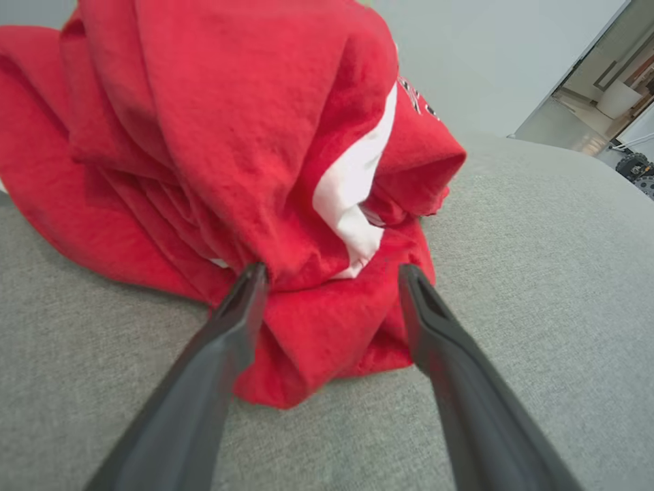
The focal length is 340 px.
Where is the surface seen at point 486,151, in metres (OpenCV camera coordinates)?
(0.205, -0.120, 0.430)

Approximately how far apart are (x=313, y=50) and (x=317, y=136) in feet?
0.086

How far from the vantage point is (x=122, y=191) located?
0.135m

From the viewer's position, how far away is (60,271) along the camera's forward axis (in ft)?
0.513

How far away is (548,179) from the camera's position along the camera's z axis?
0.447 m

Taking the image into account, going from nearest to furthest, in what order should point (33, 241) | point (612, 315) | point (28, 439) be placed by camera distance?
point (28, 439), point (33, 241), point (612, 315)

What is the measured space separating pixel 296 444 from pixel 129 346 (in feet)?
0.269

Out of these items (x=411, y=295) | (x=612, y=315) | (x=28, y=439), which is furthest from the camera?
(x=612, y=315)

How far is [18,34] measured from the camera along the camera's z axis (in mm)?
132

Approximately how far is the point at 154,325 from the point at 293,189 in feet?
0.304

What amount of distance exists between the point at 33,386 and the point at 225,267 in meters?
0.090

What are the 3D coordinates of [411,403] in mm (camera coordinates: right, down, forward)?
(41, 75, 159)

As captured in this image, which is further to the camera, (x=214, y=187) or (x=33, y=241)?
(x=33, y=241)

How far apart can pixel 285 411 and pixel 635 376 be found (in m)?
0.266

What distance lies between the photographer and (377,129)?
0.115 metres

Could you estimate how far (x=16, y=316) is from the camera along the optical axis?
144 mm

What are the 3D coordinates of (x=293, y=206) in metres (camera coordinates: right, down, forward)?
(-0.012, -0.013, 0.117)

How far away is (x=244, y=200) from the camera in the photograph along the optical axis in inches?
3.84

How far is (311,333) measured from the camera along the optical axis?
12.0 cm

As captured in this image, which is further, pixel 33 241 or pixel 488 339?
pixel 488 339

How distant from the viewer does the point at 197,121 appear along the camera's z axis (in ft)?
0.311

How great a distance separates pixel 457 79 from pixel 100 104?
0.816 meters

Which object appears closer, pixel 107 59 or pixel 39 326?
pixel 107 59
